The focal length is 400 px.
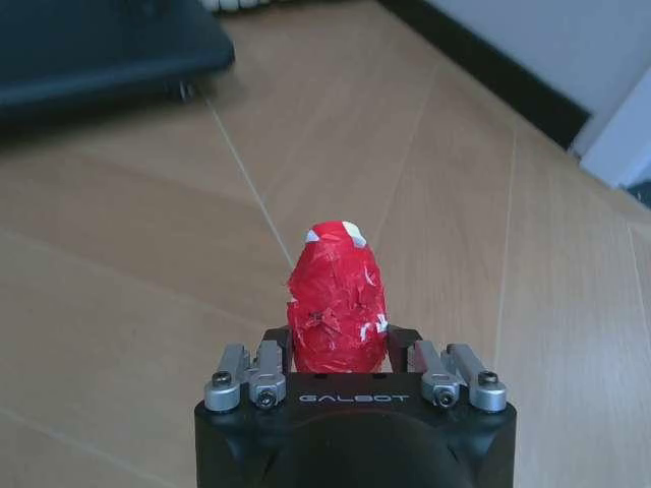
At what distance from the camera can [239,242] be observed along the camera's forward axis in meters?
0.430

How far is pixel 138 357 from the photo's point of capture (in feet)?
1.121

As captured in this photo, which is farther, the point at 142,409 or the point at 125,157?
the point at 125,157

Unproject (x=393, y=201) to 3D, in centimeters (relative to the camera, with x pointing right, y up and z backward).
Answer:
(9.2, 5.7, -50.1)

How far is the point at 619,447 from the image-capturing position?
0.357 m

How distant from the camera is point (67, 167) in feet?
1.518

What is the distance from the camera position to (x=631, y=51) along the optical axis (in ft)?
1.760

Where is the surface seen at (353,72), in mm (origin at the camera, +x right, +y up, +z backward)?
(57, 295, -672)

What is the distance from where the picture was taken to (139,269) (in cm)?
39.4

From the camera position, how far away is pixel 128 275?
389 mm

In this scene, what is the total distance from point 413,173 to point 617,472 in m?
0.379

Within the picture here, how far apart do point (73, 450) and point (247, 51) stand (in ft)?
1.990

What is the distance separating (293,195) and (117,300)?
0.735 ft

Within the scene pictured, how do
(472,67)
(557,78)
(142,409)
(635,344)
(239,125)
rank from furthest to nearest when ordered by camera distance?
(472,67) > (557,78) > (239,125) > (635,344) > (142,409)

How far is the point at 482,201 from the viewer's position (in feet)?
1.747

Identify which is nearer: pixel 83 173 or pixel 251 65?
pixel 83 173

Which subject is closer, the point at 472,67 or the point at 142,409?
the point at 142,409

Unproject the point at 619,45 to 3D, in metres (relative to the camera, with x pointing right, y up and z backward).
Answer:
(0.416, 0.280, -0.547)

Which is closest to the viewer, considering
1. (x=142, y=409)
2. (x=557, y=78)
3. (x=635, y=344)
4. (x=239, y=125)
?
(x=142, y=409)

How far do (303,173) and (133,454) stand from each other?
0.350 metres

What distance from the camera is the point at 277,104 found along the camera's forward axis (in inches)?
23.25

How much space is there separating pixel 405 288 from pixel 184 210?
257 mm

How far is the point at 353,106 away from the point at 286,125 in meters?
0.120
